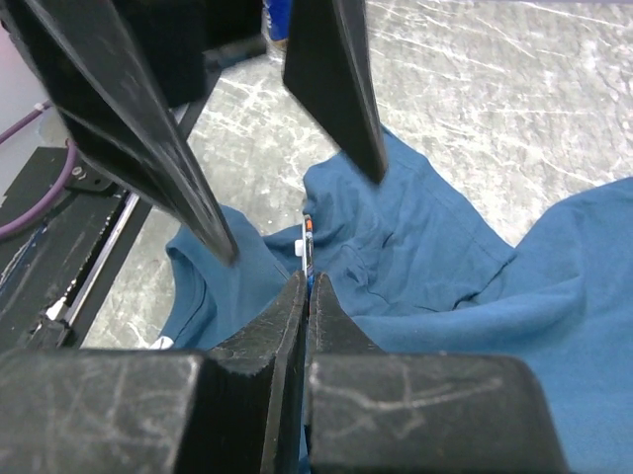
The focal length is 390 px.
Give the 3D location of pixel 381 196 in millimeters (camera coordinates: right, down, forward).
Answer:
(50, -34, 340)

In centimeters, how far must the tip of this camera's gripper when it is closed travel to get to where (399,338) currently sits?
14.1

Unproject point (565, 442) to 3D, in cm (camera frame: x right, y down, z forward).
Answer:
(14.6, 12.6, 23.3)

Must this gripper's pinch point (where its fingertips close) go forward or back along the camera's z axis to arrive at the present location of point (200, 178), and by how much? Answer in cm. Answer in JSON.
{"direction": "back", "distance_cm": 2.8}

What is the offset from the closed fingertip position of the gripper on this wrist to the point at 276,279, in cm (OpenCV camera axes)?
(-3.0, 1.5, 13.8)

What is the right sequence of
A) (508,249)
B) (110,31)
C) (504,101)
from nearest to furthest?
(110,31) < (508,249) < (504,101)

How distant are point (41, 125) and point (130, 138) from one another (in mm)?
408

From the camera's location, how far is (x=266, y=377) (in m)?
0.047

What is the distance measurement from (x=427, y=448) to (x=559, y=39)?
52.5 centimetres

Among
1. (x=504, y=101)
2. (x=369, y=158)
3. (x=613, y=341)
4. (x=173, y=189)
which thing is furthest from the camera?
(x=504, y=101)

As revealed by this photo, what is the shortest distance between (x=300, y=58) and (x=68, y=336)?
288 millimetres

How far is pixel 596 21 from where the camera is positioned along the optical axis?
1.423 ft

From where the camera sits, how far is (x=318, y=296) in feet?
0.381

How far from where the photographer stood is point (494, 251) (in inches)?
11.85

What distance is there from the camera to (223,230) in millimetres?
127

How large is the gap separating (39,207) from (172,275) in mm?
151

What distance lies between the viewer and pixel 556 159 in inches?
13.54

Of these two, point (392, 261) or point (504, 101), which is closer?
point (392, 261)

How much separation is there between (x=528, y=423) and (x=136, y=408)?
0.031m

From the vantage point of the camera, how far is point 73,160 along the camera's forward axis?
381mm

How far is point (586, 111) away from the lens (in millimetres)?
369

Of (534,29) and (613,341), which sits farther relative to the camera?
(534,29)

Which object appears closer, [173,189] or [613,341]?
[173,189]

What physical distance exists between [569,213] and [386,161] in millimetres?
224

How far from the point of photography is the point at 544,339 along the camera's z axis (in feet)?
0.858

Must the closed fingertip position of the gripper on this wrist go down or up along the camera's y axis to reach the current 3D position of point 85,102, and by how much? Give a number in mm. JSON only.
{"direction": "up", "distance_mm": 63}

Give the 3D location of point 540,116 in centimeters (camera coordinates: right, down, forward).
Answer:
(20.8, -11.5, 37.2)
